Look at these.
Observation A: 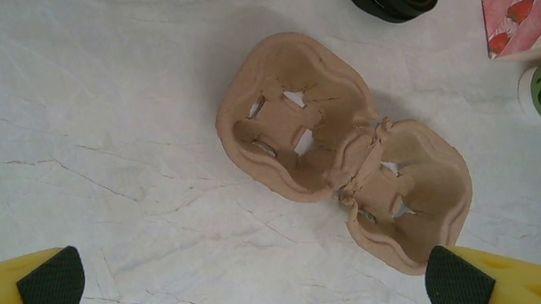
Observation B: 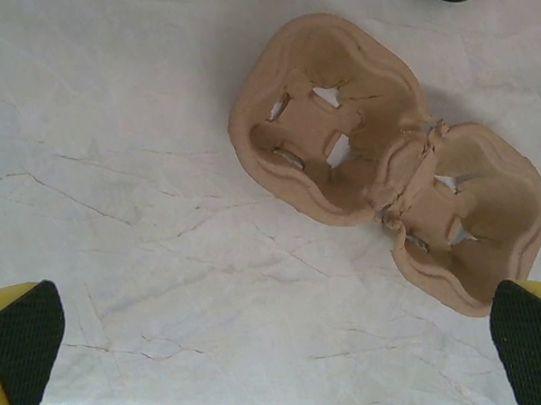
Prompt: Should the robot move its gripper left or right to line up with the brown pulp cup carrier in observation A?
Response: right

